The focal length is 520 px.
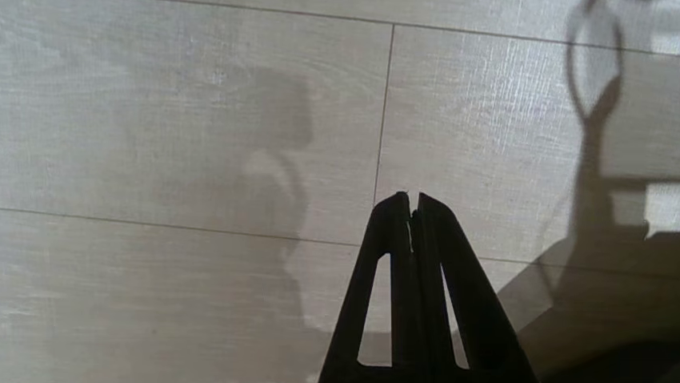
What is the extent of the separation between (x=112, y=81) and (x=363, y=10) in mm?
223

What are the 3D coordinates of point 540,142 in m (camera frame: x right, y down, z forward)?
(0.175, -0.043, 0.450)

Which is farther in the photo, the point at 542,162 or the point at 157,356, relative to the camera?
the point at 157,356

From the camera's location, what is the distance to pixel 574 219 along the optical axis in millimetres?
465

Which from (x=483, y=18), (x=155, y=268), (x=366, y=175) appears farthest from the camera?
(x=155, y=268)

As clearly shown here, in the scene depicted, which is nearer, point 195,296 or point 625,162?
point 625,162

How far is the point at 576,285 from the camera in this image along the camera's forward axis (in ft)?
1.577

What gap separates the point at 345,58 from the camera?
445mm

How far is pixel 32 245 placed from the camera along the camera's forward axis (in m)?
0.510

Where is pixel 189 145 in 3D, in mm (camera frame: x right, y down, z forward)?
(-133, -40, 473)

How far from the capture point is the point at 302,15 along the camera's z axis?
43.9cm

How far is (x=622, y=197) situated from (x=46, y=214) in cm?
53.3

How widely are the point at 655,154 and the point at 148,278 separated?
0.482m

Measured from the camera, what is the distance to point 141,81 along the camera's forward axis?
1.517ft

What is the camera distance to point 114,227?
498mm

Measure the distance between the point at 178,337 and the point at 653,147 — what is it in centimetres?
48.2

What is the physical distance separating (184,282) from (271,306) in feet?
0.286

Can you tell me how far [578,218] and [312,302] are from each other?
0.261 m

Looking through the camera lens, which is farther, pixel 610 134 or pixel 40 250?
pixel 40 250

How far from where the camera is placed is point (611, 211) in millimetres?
461

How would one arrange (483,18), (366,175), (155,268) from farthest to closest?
(155,268)
(366,175)
(483,18)

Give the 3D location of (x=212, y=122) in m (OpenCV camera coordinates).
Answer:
(-0.110, -0.060, 0.466)

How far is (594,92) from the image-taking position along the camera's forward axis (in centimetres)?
43.7
